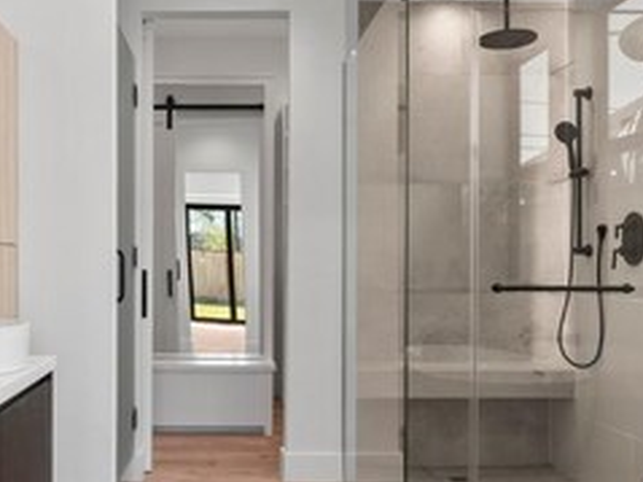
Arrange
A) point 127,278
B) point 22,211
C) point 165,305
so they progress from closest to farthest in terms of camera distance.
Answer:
point 22,211
point 127,278
point 165,305

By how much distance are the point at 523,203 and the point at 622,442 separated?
40.1 inches

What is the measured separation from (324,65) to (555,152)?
134 centimetres

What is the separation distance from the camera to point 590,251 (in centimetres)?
323

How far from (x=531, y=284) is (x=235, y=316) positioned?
2547 millimetres

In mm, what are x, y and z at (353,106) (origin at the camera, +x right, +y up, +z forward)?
(136, 647, 3995)

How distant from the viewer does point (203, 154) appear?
5.54 m

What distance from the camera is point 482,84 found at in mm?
3049

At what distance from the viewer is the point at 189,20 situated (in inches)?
181

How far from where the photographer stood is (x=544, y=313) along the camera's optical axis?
3216 mm

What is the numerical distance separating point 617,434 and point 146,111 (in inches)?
101

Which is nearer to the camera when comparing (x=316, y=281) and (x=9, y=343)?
(x=9, y=343)

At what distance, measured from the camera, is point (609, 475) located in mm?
3278

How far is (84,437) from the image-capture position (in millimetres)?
2856

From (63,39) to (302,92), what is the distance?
4.66ft

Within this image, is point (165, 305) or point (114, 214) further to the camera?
point (165, 305)

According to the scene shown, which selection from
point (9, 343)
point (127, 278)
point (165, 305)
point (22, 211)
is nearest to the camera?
point (9, 343)

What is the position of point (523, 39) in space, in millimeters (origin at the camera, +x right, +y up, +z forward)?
(732, 744, 3151)

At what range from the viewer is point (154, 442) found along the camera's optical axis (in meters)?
4.61

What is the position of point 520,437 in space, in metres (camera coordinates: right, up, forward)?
(0.78, -0.79, 3.28)

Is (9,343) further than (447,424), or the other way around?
(447,424)

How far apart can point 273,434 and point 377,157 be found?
2208 millimetres

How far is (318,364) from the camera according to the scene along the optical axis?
13.2ft
